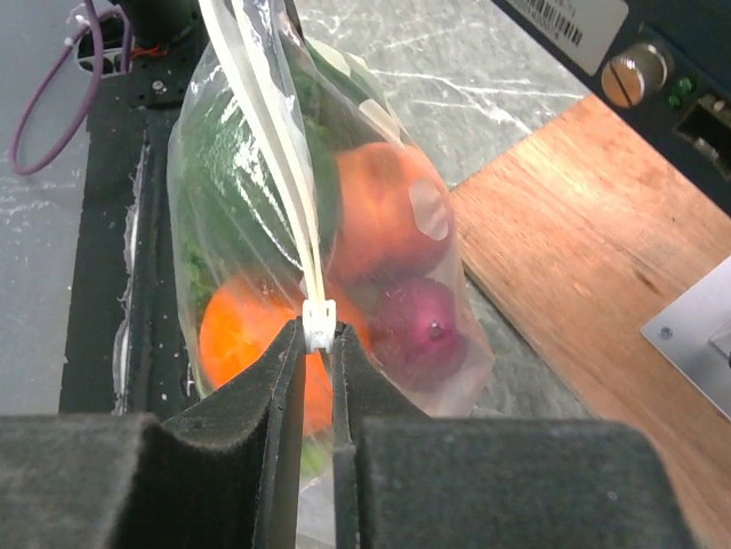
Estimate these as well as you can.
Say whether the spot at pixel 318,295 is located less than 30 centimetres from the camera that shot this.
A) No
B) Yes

B

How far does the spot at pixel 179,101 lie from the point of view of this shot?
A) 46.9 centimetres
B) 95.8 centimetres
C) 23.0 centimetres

A

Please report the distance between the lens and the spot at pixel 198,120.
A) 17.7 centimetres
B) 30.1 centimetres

A

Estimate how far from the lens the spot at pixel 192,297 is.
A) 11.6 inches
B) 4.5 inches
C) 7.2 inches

C

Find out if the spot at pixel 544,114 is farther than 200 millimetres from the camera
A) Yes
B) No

A

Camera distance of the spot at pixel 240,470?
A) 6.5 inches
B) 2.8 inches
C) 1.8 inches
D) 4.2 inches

C

